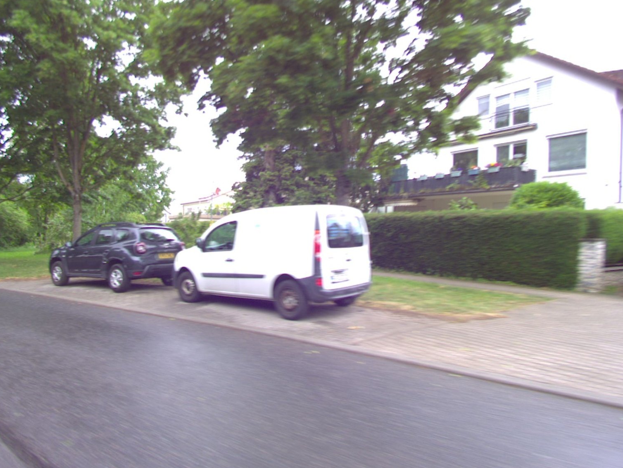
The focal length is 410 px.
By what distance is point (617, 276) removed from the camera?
35.8ft

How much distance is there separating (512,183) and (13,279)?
20086 millimetres

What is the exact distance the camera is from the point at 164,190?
74424 millimetres

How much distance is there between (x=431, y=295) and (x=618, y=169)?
15.2 meters

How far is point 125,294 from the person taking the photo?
9114 millimetres

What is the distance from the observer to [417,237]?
13.5 metres

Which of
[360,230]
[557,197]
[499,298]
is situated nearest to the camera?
[360,230]

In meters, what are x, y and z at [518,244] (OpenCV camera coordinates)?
(5.39, 0.27, 11.22)

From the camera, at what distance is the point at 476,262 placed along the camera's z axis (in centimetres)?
1217

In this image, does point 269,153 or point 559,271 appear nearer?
point 559,271

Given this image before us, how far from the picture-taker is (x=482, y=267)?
12.1 metres

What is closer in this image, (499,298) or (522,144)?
(499,298)

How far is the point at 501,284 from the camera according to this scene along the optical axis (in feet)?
35.6

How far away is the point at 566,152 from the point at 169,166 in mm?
67821

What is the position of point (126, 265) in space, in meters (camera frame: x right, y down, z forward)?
(-4.30, 0.70, 9.27)

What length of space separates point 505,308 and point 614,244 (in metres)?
5.23

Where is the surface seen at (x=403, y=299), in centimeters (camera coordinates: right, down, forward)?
(174, 122, 805)

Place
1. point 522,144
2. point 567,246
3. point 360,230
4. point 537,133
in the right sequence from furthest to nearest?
point 522,144 → point 537,133 → point 567,246 → point 360,230

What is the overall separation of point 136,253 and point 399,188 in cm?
1856

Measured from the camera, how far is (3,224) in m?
31.3

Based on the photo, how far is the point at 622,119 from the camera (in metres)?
18.8

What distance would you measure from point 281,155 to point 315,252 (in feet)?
58.1

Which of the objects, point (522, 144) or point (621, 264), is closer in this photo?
point (621, 264)
